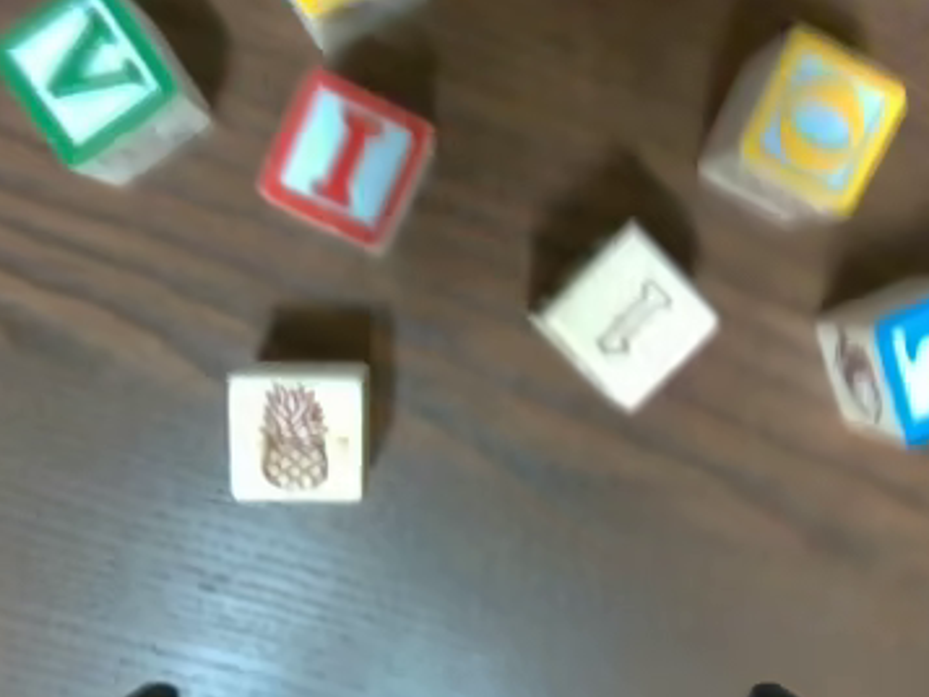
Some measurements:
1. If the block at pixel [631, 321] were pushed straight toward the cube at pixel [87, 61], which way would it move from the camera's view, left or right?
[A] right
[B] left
B
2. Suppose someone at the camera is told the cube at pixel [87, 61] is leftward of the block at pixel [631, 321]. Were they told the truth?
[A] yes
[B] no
A
